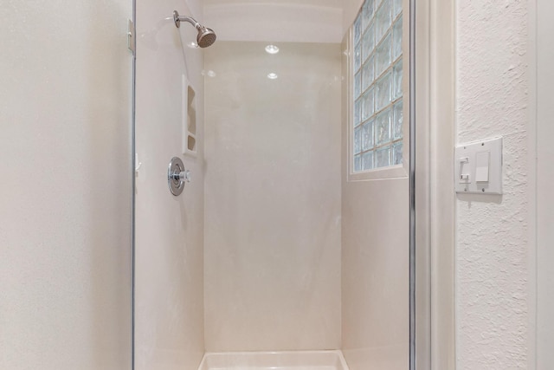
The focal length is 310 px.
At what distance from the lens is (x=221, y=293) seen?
177cm

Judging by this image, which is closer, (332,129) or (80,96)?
(80,96)

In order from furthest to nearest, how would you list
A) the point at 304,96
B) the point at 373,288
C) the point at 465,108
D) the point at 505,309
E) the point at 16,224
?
1. the point at 304,96
2. the point at 373,288
3. the point at 465,108
4. the point at 505,309
5. the point at 16,224

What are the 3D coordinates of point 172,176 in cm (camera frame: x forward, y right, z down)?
(120, -40, -3)

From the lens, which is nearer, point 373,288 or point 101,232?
point 101,232

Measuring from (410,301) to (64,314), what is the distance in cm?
85

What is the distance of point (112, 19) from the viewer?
0.80 metres

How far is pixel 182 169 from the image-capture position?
1312mm

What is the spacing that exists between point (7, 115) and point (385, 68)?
3.72 ft

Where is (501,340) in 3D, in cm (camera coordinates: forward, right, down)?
(60, 43, 30)

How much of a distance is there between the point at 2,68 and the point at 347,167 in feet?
4.75

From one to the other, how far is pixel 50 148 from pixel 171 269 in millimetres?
779

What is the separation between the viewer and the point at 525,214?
1.77 ft

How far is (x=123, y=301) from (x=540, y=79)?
3.42ft

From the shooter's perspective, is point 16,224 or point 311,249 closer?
point 16,224

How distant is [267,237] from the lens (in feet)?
5.90

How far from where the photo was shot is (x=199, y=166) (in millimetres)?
1638

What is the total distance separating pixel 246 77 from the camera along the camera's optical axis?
68.9 inches

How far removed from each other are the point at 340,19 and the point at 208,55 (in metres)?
0.77

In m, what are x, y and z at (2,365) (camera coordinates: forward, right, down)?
(0.46, -0.40, 0.26)

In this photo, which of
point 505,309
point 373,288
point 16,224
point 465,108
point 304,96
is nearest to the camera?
point 16,224

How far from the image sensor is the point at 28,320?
0.52 metres

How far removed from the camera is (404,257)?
0.96 m
